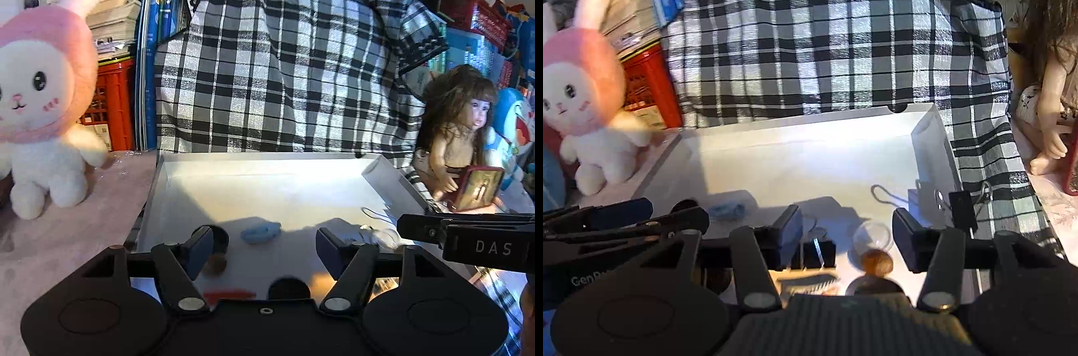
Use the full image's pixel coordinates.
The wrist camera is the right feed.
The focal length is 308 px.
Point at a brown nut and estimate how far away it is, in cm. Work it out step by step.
Location: (874, 261)
Edge pixels: (860, 259), (894, 265)
Apparent size = √((894 − 860)² + (265 − 259)²) = 35 px
Physical size ≈ 2.2 cm
Depth = focal length × physical size / apparent size = 308 × 2.2 / 35 = 19.4 cm
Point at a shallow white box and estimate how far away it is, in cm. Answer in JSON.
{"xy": [813, 149], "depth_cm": 31.6}
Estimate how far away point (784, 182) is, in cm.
28.7
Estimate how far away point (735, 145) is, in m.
0.336
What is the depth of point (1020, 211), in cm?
21.3
